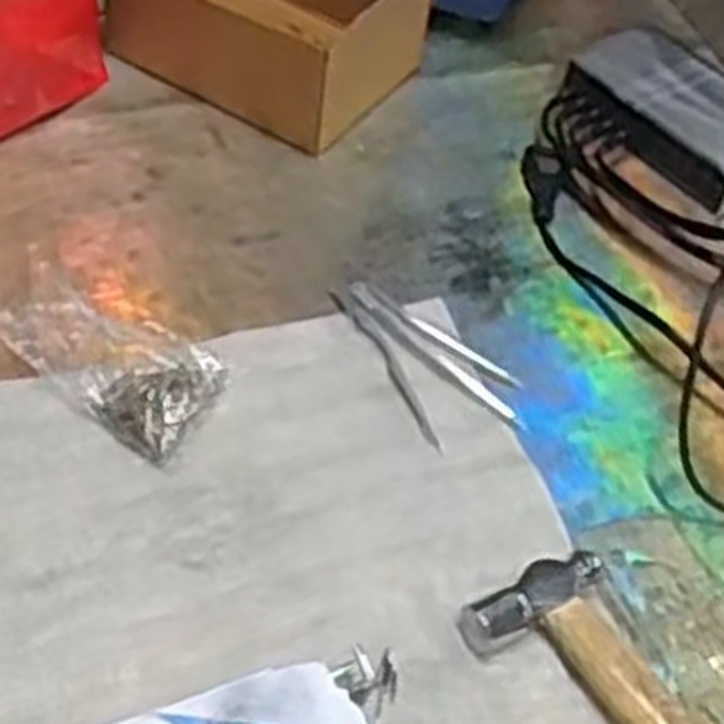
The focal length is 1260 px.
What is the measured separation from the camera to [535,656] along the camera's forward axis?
0.482m

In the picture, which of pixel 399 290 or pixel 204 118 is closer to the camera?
pixel 399 290

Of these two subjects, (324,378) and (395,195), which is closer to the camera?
(324,378)

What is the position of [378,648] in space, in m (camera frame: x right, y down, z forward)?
(0.006, 0.108, 0.479)

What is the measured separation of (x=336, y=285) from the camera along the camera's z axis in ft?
1.979

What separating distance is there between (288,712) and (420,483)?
0.144 m

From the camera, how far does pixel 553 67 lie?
720mm

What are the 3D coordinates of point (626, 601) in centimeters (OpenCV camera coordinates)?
(10.5, 9.5, 50.5)

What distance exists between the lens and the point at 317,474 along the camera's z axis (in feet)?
1.734

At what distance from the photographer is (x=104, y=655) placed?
1.520 feet

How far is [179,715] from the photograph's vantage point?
0.408 m

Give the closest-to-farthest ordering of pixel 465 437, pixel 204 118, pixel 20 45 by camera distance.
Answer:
pixel 465 437, pixel 20 45, pixel 204 118

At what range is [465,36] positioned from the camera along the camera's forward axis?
746 millimetres

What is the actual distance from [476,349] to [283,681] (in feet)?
0.714

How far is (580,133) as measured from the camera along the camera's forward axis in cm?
66.5

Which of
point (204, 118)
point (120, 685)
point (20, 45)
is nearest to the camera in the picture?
point (120, 685)

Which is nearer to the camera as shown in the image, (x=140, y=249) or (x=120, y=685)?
(x=120, y=685)

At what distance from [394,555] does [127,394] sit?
5.13 inches

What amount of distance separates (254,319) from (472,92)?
21.8 centimetres

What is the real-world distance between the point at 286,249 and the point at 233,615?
203mm

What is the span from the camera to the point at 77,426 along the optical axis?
53.0 cm

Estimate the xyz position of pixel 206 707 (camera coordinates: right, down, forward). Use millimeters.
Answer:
(-50, 111, 410)

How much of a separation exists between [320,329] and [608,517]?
154 millimetres
